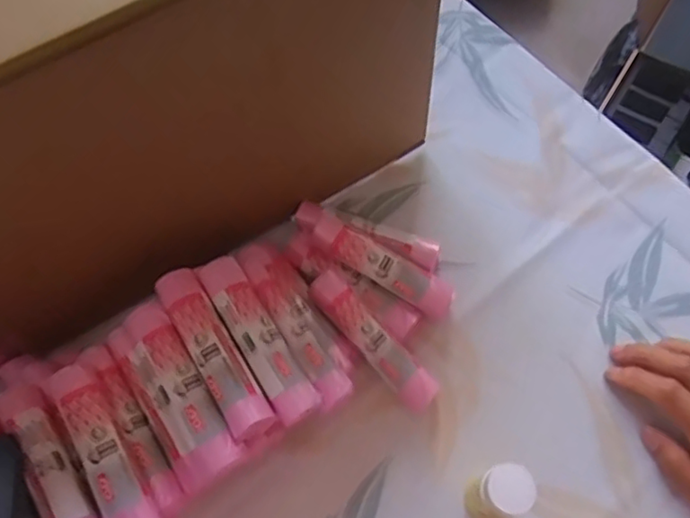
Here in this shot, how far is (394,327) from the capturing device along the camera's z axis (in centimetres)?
48.5

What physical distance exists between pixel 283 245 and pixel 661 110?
82.9 cm

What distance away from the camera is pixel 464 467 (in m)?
0.463

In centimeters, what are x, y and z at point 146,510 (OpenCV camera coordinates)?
(-12.0, 15.2, 38.0)

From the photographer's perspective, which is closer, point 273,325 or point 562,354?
point 273,325

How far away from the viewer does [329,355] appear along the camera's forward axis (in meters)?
0.440

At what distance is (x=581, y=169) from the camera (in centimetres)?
54.3

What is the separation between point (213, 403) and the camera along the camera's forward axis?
0.395 meters

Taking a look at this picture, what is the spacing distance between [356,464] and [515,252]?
21.6 centimetres

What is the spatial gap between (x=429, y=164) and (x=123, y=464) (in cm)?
34.5

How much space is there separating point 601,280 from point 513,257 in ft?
0.234

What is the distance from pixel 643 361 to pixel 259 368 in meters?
0.281

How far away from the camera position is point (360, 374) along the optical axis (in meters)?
0.476

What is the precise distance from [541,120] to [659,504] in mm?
327

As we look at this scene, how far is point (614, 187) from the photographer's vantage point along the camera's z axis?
535 millimetres

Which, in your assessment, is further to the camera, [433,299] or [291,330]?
[433,299]

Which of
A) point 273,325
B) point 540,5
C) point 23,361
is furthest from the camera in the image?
point 540,5

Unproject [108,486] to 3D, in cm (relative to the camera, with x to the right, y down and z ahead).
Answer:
(-14.3, 13.7, 37.9)

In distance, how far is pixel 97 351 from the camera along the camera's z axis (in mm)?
431

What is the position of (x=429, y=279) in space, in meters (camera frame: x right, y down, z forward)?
(0.067, 0.016, 0.493)

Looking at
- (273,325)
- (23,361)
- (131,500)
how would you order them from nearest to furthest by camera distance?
(131,500), (273,325), (23,361)

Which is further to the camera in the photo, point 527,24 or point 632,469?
point 527,24

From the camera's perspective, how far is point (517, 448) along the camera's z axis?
468 mm
